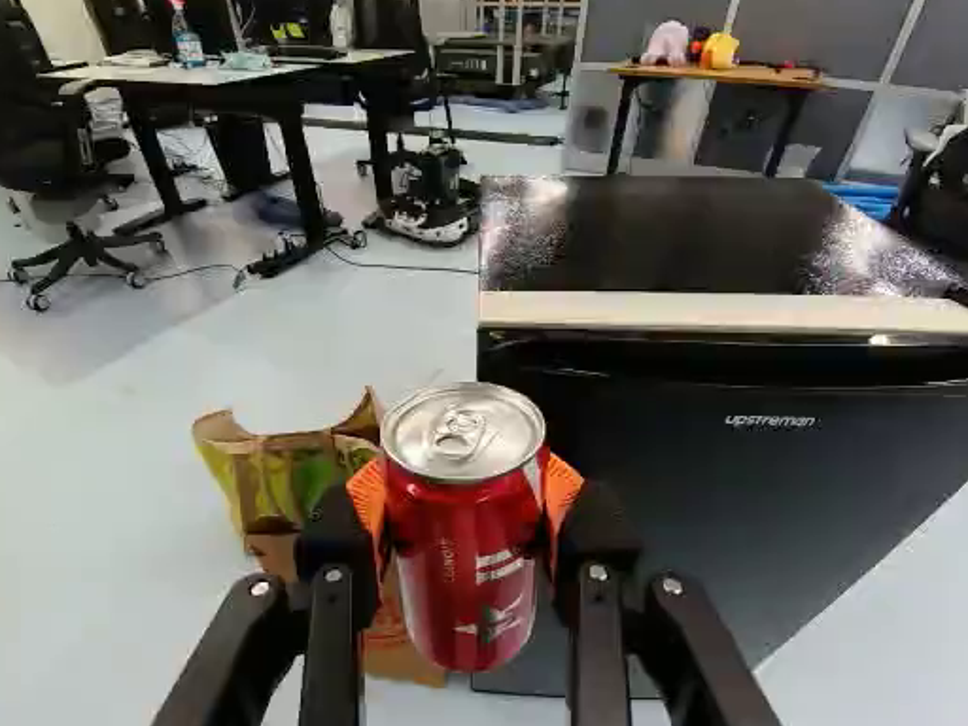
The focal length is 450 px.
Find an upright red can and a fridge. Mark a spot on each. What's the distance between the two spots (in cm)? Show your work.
Upright red can: pixel (467, 553), depth: about 14.4 cm
Fridge: pixel (764, 466), depth: about 39.6 cm
Offset in the image plane: about 26.5 cm
Depth offset = 39.6 - 14.4 = 25.2 cm
Total distance = sqrt(offset in the image plane^2 + depth offset^2) = sqrt(26.5^2 + 25.2^2) = 36.6 cm
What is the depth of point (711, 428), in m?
0.373
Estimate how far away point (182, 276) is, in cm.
214.3
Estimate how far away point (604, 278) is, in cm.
41.5
